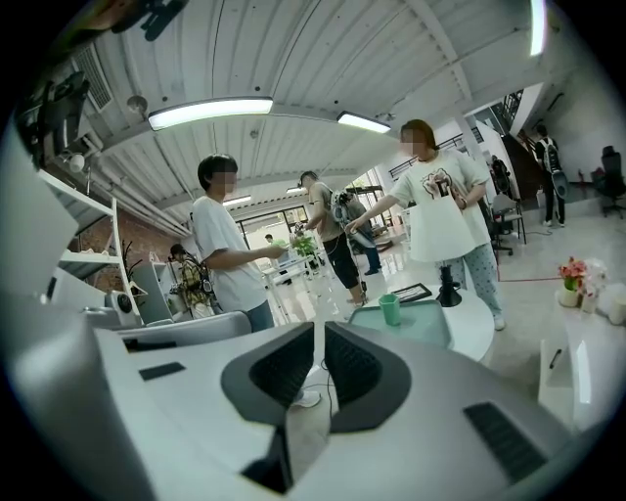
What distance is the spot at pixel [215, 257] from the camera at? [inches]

The spot at pixel [215, 257] sits about 23.3 inches away.

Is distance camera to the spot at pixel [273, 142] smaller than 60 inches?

no

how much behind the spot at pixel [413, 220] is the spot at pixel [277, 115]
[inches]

It's 39.5 inches farther away.

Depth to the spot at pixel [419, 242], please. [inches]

Somewhere near 15.4 inches.

